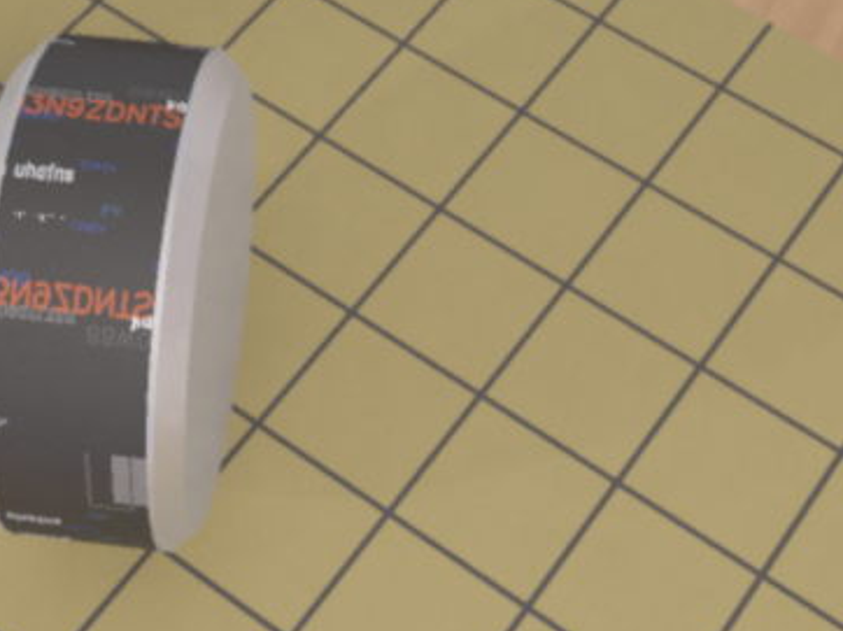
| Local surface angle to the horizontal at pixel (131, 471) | 70 deg |
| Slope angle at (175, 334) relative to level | 57 deg |
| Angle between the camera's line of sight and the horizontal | 60 deg |
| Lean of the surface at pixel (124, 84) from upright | 71 deg |
